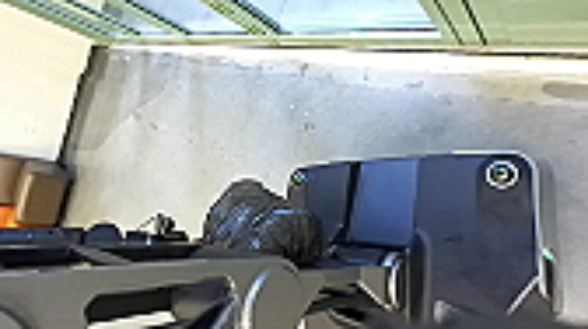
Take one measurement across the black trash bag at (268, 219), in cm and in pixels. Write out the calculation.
True size ~ 25.3 cm
Edges: (211, 208), (321, 230)
Size in pixels = sqrt((321 - 211)**2 + (230 - 208)**2) = 112 px
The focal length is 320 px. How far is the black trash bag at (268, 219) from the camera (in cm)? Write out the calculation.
Depth = focal length * true size / size in pixels = 320 * 25.3 / 112 = 72.3 cm
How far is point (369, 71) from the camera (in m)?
1.144
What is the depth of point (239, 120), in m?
1.606
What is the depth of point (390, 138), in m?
1.043
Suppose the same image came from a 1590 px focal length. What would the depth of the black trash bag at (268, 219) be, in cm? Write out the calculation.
Depth = focal length * true size / size in pixels = 1590 * 25.3 / 112 = 359.2 cm
